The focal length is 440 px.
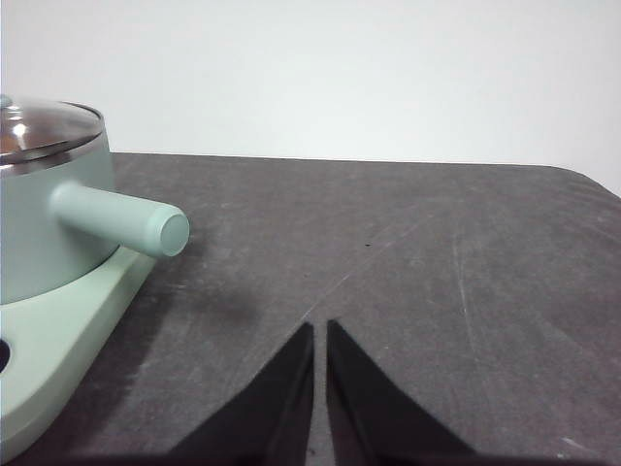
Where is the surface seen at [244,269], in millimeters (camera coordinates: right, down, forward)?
(-71, 37, 420)

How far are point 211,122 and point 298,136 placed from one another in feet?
0.462

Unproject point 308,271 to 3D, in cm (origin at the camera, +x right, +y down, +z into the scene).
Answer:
(-1.0, 3.9, 42.1)

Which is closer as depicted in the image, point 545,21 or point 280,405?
point 280,405

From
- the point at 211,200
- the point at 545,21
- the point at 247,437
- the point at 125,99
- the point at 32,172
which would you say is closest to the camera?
the point at 247,437

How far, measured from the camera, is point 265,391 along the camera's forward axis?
0.275 ft

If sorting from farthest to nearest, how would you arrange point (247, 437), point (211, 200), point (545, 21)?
point (545, 21)
point (211, 200)
point (247, 437)

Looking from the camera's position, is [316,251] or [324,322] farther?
[316,251]

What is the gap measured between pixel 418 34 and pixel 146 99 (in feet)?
1.389

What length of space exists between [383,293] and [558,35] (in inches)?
19.89

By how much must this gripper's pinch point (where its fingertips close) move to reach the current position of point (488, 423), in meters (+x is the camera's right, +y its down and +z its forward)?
(0.105, 0.090, 0.151)

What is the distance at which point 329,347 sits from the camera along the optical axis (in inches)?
4.04

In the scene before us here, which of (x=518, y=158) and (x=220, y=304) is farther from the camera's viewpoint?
(x=518, y=158)

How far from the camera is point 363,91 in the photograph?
0.676 m

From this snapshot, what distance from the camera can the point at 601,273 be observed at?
1.445 ft

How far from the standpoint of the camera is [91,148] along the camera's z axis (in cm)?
29.1

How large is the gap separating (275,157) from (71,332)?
515mm

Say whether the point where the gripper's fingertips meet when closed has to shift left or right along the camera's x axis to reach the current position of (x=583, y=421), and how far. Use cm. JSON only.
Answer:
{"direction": "right", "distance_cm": 16.7}

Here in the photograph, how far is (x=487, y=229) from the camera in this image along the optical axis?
0.518m

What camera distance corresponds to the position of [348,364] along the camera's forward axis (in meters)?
0.094

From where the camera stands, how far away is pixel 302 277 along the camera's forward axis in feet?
1.352

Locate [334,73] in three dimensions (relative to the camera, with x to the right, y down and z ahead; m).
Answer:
(0.024, -0.240, 0.664)

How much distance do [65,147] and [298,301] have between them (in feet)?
0.685

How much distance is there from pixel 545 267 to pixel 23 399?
0.443 metres

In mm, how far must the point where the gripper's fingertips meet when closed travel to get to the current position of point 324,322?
236

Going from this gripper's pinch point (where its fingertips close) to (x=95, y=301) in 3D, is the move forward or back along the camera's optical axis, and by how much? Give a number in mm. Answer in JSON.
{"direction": "forward", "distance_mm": 156}

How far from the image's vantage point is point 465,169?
28.07 inches
